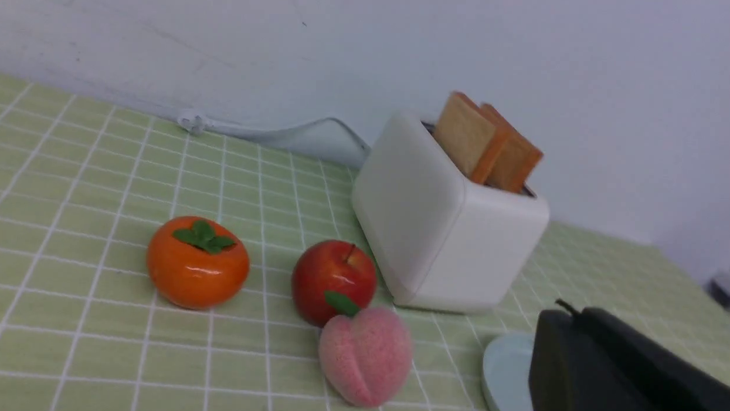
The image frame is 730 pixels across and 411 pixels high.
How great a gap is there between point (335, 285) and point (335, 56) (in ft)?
1.301

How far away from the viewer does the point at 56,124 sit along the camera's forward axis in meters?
0.603

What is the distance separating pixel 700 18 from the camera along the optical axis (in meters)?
0.809

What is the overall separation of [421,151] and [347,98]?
0.828ft

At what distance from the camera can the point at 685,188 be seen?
1.005 m

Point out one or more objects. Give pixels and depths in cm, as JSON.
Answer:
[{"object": "toast", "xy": [466, 140], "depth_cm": 55.8}, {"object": "toaster", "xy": [433, 229], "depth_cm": 51.7}]

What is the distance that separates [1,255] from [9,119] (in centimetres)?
22.8

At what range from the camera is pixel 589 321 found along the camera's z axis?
10.6cm

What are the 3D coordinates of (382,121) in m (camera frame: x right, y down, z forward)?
(0.027, -0.129, 0.815)

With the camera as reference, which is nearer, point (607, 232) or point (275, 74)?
point (275, 74)

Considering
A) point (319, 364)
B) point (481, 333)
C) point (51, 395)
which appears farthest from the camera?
point (481, 333)

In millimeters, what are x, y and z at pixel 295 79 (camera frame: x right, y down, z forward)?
(-99, -178, 753)

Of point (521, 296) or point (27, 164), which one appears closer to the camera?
point (27, 164)

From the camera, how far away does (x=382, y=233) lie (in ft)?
1.968

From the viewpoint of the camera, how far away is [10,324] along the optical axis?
372mm

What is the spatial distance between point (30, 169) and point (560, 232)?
82.2cm

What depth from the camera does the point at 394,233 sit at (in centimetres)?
57.6

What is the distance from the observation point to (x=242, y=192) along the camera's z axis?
0.644 metres
